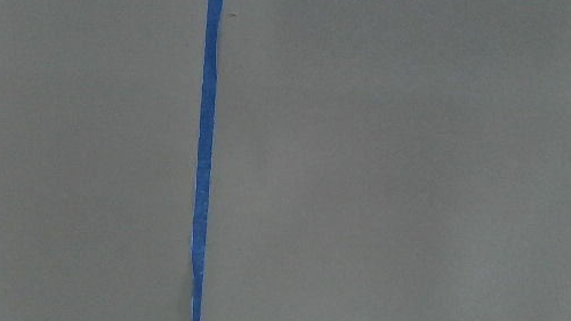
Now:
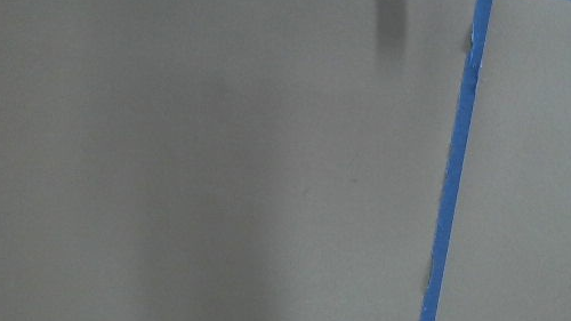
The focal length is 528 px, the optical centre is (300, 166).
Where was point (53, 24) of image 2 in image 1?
[418, 71]
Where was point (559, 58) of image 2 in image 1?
out of view
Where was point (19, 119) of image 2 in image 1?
[383, 178]
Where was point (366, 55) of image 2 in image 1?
out of view
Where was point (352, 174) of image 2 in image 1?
out of view
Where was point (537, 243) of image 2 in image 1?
out of view
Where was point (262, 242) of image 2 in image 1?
out of view
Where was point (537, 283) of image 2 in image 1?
out of view
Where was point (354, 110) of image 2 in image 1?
out of view
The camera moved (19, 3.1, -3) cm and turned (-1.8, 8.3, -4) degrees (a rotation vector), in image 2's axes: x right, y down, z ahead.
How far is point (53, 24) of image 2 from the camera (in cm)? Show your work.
Match in image 1: (418, 71)
Lens distortion: small
Corrected for the turn = (418, 71) rotated by (1.8, -8.3, 4) degrees = (347, 62)
Disparity in x = 347 - 53 = 294 px
Pixels from centre = 347 - 300 = 47 px
Depth = (focal length * move right - pixels from centre * move ahead) / disparity = (528 * 19 - 47 * (-3)) / 294 = (10032 - (-141)) / 294 = 10173 / 294 = 34.6 cm
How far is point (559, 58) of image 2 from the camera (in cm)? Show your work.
Match in image 1: out of view, so can't triangulate
Depth by eye ~ 33.8 cm
